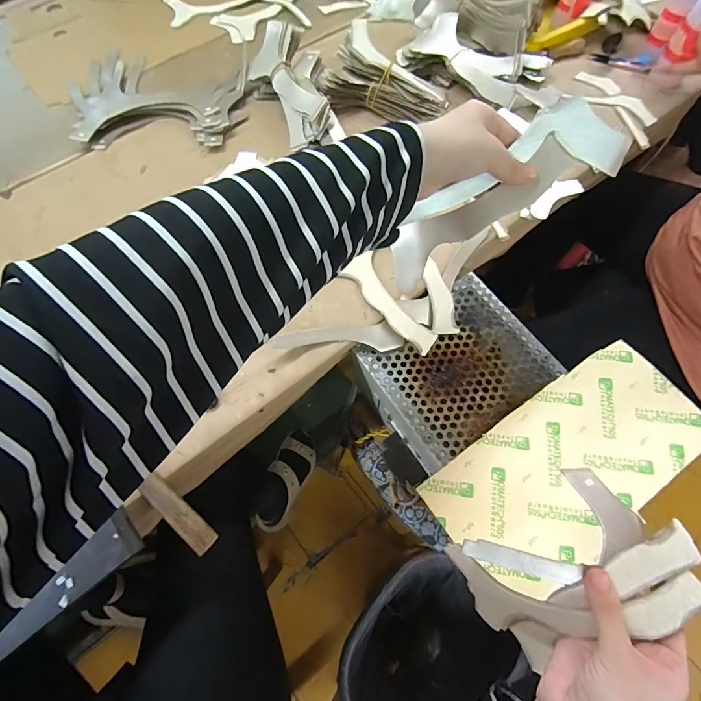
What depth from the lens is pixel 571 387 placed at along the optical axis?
1.478 feet

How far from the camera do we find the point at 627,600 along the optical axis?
27.1 cm

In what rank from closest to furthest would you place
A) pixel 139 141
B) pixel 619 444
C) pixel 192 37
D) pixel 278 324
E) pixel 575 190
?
pixel 278 324 < pixel 619 444 < pixel 575 190 < pixel 139 141 < pixel 192 37

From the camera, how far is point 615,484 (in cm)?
40.6

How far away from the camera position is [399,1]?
69.7 cm

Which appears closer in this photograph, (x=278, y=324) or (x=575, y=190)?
(x=278, y=324)

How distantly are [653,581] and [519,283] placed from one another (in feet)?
3.248

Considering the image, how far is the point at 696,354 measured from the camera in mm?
554

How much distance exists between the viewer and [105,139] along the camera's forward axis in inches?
23.16

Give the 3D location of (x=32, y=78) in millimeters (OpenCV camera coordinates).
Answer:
(-553, -474, 661)

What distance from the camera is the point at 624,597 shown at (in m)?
0.271

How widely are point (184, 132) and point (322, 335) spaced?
40.6 centimetres

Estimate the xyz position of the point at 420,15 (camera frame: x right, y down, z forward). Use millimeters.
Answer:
(119, -567, 642)

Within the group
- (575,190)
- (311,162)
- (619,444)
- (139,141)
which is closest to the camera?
(311,162)

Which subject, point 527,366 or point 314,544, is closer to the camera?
point 527,366

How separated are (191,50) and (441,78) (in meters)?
0.455

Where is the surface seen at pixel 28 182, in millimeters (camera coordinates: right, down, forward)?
(-471, -247, 556)

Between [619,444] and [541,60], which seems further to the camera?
[541,60]

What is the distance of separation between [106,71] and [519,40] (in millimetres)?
682

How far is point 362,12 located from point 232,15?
0.812ft

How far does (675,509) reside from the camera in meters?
1.024

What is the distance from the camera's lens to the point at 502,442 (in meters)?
0.435

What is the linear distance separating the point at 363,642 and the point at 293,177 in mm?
749
